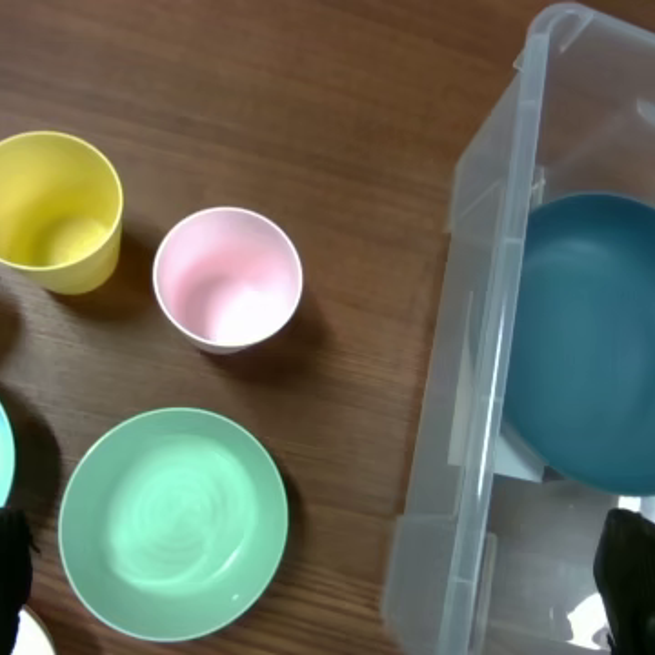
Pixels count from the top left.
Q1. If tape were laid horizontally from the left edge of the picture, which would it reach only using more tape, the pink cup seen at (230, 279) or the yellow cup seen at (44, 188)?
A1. The pink cup

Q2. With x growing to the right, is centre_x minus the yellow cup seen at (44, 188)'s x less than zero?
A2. No

